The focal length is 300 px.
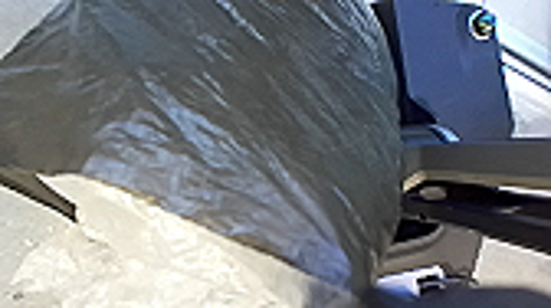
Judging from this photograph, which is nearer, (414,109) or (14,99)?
(14,99)

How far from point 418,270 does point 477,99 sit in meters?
0.322

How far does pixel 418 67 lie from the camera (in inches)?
19.99

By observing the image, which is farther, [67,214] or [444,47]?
[444,47]

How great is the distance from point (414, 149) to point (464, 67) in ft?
1.229

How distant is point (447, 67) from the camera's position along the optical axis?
0.525 m

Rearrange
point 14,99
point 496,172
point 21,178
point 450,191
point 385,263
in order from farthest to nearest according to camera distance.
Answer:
1. point 385,263
2. point 450,191
3. point 496,172
4. point 21,178
5. point 14,99

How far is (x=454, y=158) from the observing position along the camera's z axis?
0.235m

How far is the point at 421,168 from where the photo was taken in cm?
26.2

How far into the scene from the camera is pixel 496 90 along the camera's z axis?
55.1 cm

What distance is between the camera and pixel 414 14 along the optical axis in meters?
0.519

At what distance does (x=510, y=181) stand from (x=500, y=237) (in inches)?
1.72

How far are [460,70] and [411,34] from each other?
0.114m

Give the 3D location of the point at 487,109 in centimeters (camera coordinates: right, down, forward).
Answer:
(38.5, -8.1, 53.9)

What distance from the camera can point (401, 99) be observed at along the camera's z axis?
50.0 centimetres

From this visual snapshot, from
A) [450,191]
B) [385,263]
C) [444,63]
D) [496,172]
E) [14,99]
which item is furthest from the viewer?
[444,63]

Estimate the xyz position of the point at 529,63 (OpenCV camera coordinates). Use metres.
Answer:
(0.874, -0.311, 1.019)

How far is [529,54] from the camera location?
3.344 ft

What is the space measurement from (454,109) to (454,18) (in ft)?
0.567

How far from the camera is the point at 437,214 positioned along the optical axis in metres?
0.260

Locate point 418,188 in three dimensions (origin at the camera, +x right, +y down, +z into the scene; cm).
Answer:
(14.2, 3.4, 29.5)

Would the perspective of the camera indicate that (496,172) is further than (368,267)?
Yes

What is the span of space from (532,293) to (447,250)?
45.0cm
